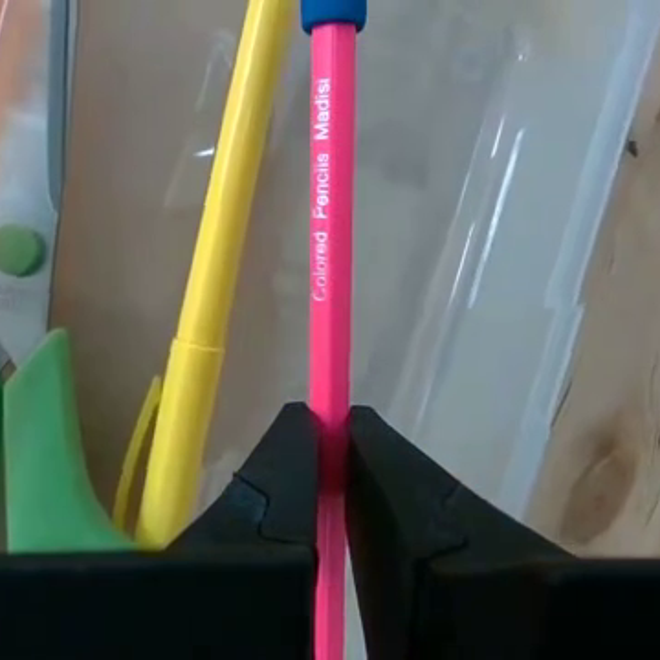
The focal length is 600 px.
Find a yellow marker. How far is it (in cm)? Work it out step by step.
Location: (197, 347)
Edge pixels: (191, 267), (238, 276)
Size in pixels = √((238 - 191)² + (276 - 267)²) = 48 px
True size ≈ 1.0 cm
Depth = focal length × true size / size in pixels = 600 × 1.0 / 48 = 12.5 cm
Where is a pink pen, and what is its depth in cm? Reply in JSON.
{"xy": [336, 43], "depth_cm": 9.0}
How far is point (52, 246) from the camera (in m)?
0.12
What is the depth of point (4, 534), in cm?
12.1
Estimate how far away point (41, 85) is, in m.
0.12
